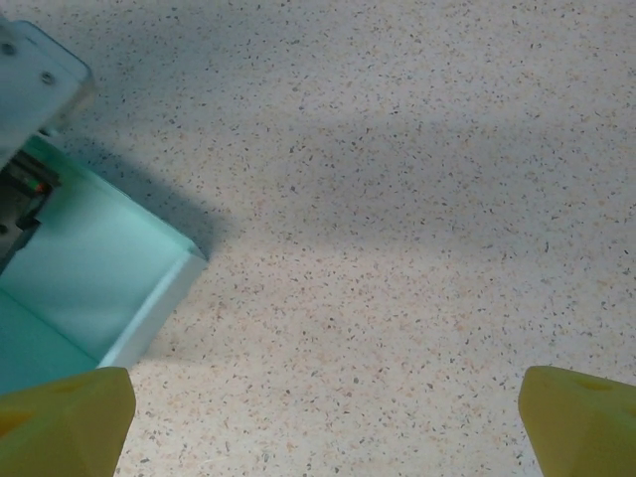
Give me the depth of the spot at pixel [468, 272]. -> It's 279 millimeters away.
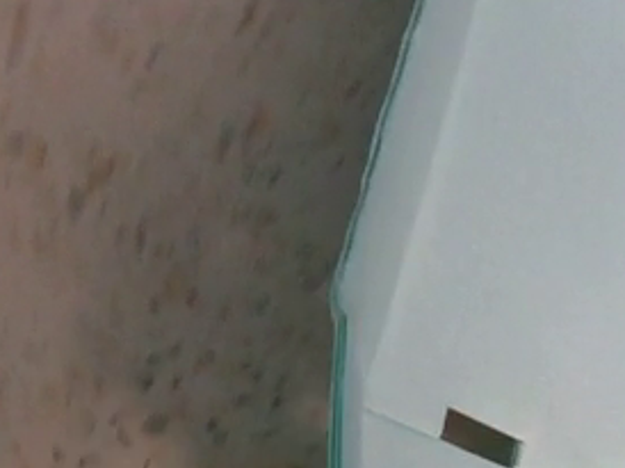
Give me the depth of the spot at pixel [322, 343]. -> It's 150 millimeters away.
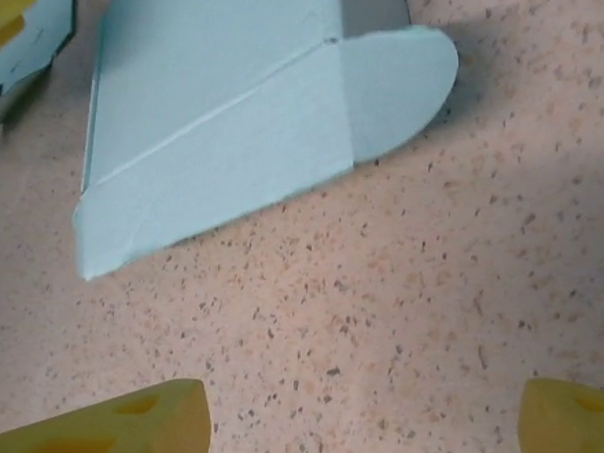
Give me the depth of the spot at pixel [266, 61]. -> It's 172 millimeters away.
